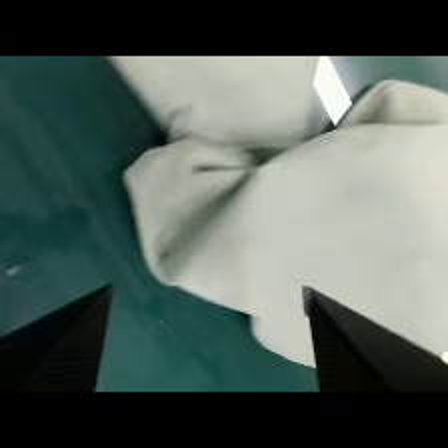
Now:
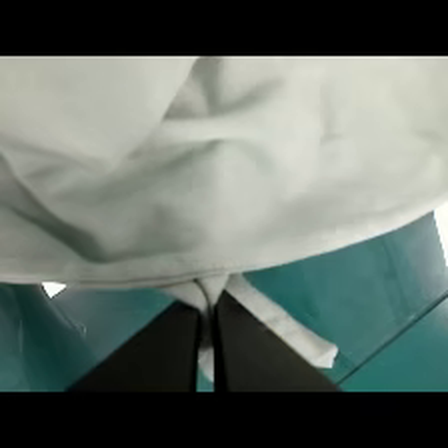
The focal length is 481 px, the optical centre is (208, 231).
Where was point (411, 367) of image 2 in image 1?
out of view
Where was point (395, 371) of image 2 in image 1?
out of view
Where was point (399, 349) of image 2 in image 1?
out of view
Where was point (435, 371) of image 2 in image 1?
out of view
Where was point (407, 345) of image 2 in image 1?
out of view
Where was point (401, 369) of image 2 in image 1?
out of view
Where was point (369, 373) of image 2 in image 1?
out of view
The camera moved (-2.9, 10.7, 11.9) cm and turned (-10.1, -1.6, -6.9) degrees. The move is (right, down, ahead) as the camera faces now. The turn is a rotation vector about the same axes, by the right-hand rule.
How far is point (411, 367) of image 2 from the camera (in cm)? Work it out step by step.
Same point in image 1: out of view, so can't triangulate
Estimated depth ≈ 39.9 cm
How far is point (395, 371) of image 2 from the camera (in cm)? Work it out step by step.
Same point in image 1: out of view, so can't triangulate
Estimated depth ≈ 39.2 cm
